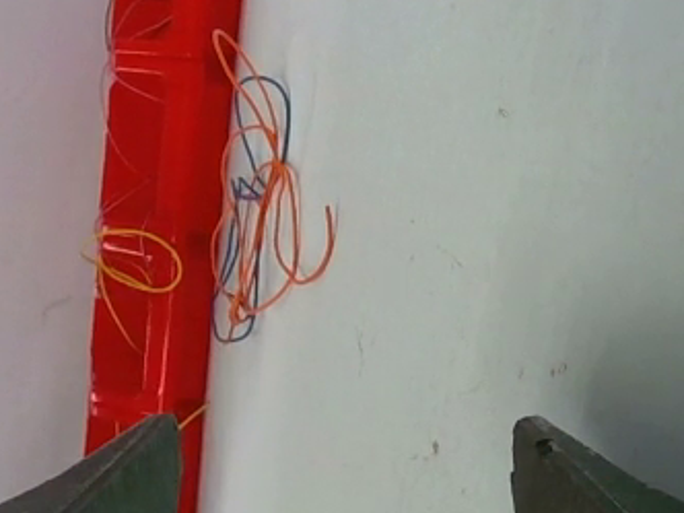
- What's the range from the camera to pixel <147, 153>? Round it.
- 68 cm
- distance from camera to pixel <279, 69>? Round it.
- 43 cm
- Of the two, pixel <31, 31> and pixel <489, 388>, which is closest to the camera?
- pixel <489, 388>
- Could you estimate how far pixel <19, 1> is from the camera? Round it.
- 73 cm
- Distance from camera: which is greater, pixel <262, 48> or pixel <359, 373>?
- pixel <262, 48>
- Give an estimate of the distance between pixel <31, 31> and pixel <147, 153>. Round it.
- 17 cm
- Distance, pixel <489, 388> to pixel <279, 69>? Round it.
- 29 cm
